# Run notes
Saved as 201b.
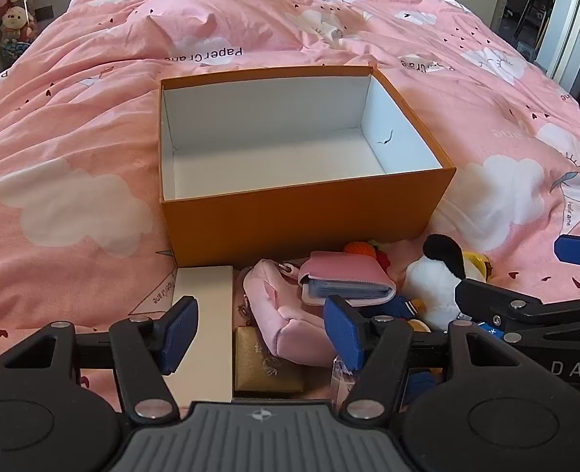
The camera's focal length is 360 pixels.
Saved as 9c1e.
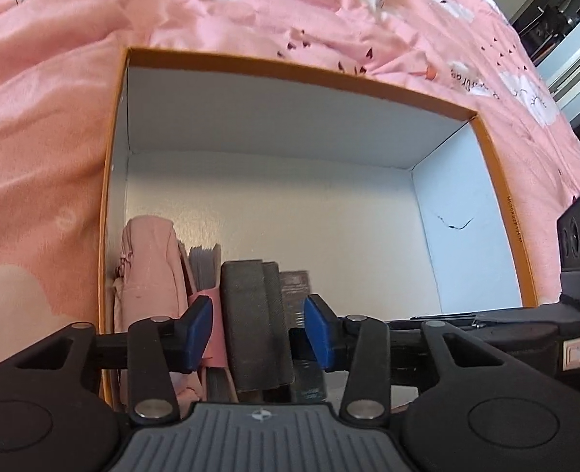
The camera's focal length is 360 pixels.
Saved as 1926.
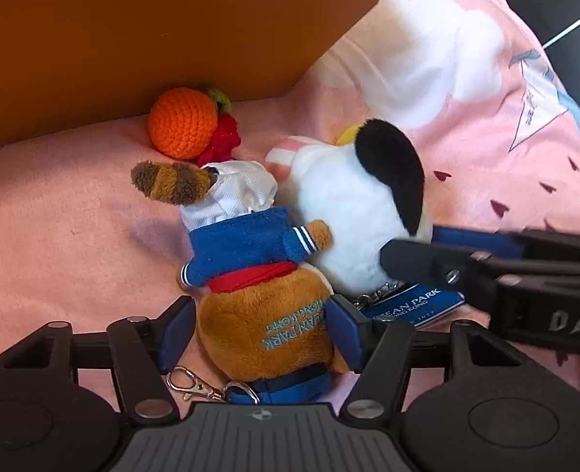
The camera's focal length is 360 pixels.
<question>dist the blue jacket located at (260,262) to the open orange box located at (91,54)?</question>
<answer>approx. 120 mm</answer>
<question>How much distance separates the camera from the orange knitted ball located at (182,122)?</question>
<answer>approx. 182 mm</answer>
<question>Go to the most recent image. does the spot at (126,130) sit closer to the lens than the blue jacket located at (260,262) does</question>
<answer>no</answer>
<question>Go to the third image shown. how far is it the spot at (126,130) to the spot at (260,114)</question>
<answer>approx. 94 mm</answer>
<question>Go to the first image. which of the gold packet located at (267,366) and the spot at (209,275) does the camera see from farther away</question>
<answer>the spot at (209,275)</answer>
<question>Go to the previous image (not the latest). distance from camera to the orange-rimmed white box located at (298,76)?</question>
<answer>approx. 226 mm</answer>
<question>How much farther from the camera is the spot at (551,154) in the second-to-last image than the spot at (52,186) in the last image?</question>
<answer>469 mm</answer>
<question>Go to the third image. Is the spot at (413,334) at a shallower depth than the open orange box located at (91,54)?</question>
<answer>yes</answer>
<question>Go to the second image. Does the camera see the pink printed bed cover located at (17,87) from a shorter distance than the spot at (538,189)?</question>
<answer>yes</answer>
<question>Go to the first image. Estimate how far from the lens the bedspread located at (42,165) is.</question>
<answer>approx. 284 mm</answer>
